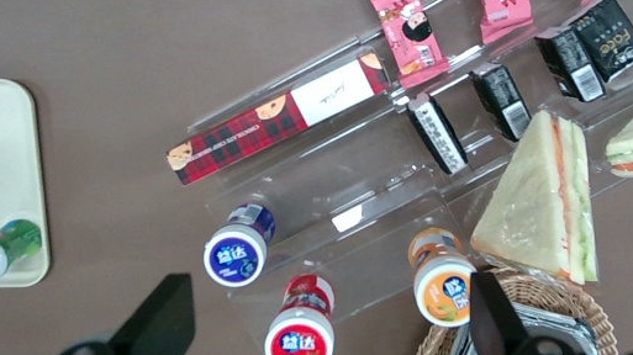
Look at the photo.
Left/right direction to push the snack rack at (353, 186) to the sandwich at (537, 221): right.
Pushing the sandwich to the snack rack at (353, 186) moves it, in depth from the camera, farther
